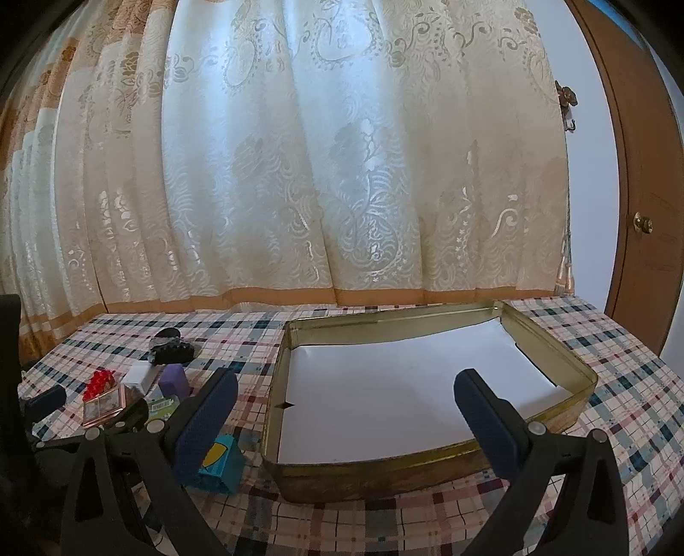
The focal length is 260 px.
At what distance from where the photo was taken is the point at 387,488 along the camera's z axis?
0.138 meters

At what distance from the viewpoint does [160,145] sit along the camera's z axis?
322 mm

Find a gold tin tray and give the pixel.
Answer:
[576, 402]

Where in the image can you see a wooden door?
[641, 192]

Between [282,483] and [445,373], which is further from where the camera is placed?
[445,373]

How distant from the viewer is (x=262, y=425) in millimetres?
214

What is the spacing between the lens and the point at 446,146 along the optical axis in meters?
0.336

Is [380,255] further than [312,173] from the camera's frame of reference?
Yes

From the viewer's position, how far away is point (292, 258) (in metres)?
0.418

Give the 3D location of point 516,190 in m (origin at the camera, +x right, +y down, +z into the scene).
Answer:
(0.281, -0.172, 0.339)

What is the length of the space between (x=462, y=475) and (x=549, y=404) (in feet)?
0.422

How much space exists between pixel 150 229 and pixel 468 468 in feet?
1.875

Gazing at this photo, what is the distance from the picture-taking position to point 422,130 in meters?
0.337

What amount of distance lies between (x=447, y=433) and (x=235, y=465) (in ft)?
0.571

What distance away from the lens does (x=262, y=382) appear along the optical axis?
275 mm

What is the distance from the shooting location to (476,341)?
0.305m

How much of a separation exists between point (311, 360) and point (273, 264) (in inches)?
8.00

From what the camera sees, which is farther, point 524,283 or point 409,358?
point 524,283

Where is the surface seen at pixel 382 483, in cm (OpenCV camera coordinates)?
(2.4, 12.0, 13.5)
